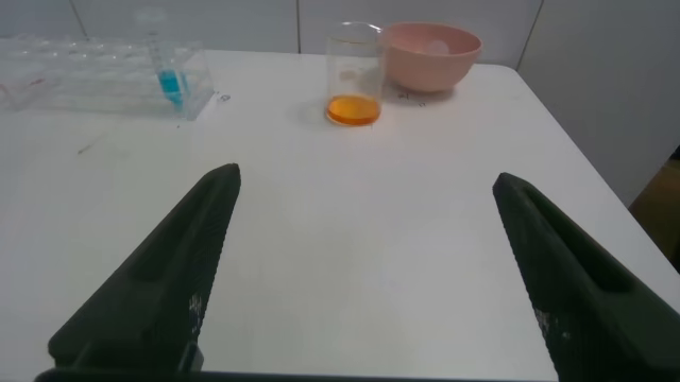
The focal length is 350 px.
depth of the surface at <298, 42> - 0.619 metres
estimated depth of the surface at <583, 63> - 0.612 metres
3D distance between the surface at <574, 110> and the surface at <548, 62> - 0.129 metres
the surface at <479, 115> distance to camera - 0.474 metres
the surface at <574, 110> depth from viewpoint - 0.676 metres
